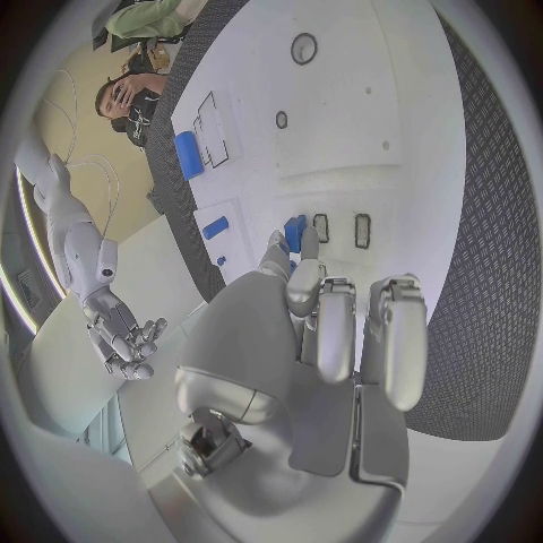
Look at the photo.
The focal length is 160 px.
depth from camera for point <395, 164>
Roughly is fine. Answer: From where the picture was taken, point <395, 164> is about 7cm away.
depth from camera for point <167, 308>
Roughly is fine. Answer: From where the picture was taken, point <167, 308> is about 128cm away.
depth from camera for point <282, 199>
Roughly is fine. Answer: From where the picture was taken, point <282, 199> is about 15cm away.
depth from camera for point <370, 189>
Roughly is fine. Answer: From where the picture was taken, point <370, 189> is about 9cm away.
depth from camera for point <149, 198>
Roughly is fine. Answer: From where the picture was taken, point <149, 198> is about 185cm away.
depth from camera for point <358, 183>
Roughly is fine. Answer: From where the picture was taken, point <358, 183> is about 10cm away.
